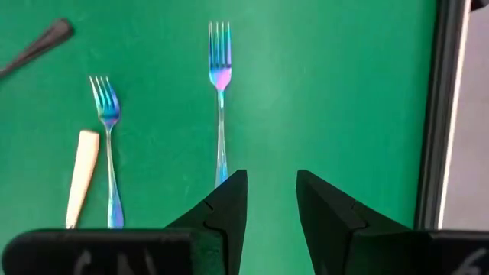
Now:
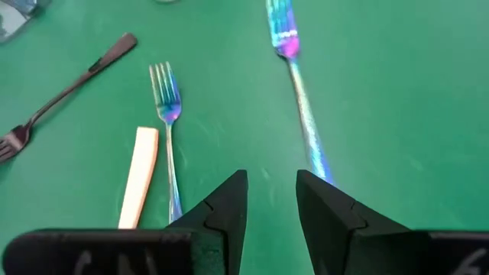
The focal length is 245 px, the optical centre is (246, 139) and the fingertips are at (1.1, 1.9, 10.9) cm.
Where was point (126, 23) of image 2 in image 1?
[59, 2]
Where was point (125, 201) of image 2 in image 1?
[70, 195]
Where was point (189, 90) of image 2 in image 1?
[128, 97]
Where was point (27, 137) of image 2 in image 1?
out of view
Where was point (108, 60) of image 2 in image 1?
[42, 49]
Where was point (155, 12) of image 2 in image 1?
out of view
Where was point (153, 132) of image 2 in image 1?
[94, 136]
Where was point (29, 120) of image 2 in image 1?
out of view
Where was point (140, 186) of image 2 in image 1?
[83, 184]
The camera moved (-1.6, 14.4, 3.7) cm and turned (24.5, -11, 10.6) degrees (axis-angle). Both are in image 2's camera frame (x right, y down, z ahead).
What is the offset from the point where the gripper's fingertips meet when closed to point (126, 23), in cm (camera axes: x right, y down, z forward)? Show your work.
Same point in image 1: (59, 2)
Lens distortion: small
Without the rotation = (59, 2) rotated by (-24.5, 11, -10.6) degrees = (129, 151)
Disparity in y = 151 − 23 = 128 px
Pixels from centre = 151 − 139 = 12 px
Depth = (focal length × move down − pixels from centre × move ahead) / disparity = (245 × 14.4 − 12 × 3.7) / 128 = (3528 − 44.4) / 128 = 3483.6 / 128 = 27.2 cm
Right of the camera = (x − centre x) × depth / focal length = (126 − 246) × 27.2 / 245 = -13.3 cm
Down from the camera = (y − centre y) × depth / focal length = (23 − 139) × 27.2 / 245 = -12.9 cm
Offset = (right, down, depth) − fingertips = (-13.3, -12.9, 27.2) − (1.1, 1.9, 10.9) = (-14.4, -14.8, 16.3) cm
Is that point where the fingertips would close? no
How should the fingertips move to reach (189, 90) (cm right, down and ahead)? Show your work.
Same point in image 1: (128, 97)
Lens distortion: small
Without the rotation = (128, 97) rotated by (-24.5, 11, -10.6) degrees = (183, 220)
Disparity in y = 220 − 90 = 130 px
Pixels from centre = 220 − 139 = 81 px
Depth = (focal length × move down − pixels from centre × move ahead) / disparity = (245 × 14.4 − 81 × 3.7) / 130 = (3528 − 299.7) / 130 = 3228.3 / 130 = 24.8 cm
Right of the camera = (x − centre x) × depth / focal length = (189 − 246) × 24.8 / 245 = -5.8 cm
Down from the camera = (y − centre y) × depth / focal length = (90 − 139) × 24.8 / 245 = -5.0 cm
Offset = (right, down, depth) − fingertips = (-5.8, -5.0, 24.8) − (1.1, 1.9, 10.9) = (-6.9, -6.9, 13.9) cm
Is that point where the fingertips would close? no
